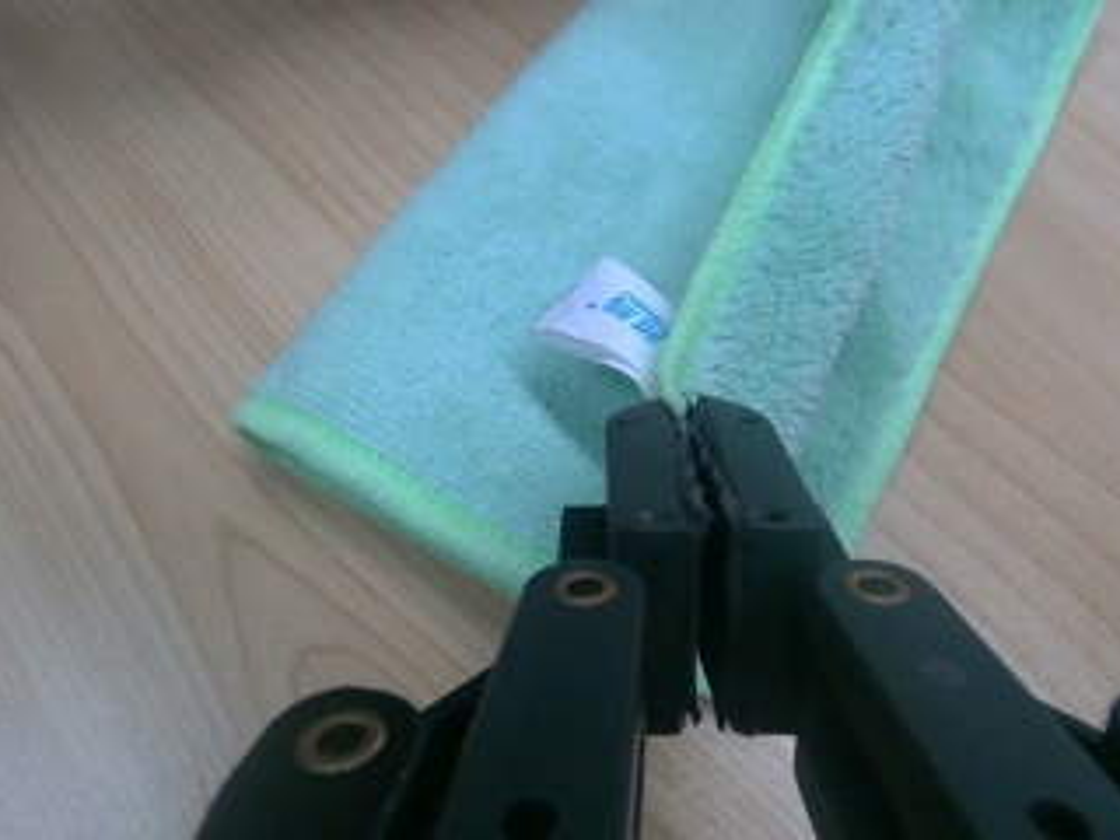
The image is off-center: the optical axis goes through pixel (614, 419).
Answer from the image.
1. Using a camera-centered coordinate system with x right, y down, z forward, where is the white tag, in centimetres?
[-0.1, -1.9, 14.2]
